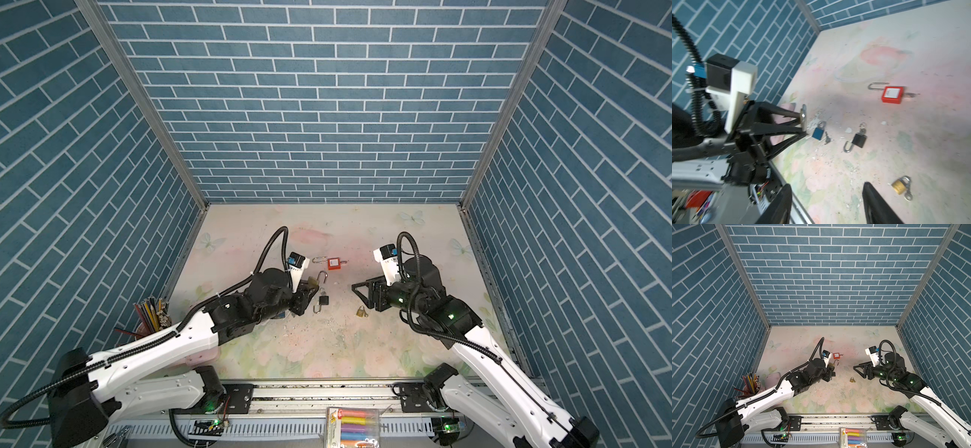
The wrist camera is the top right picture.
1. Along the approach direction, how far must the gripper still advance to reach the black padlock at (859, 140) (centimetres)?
I'd say 21.6 centimetres.
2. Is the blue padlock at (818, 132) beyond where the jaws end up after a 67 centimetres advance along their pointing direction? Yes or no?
no
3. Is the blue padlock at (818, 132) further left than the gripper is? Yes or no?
yes
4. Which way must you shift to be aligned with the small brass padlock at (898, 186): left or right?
Right.
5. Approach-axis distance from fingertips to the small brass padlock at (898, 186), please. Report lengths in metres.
Looks like 0.107 metres.
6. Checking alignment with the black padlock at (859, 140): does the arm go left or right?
I'm going with right.
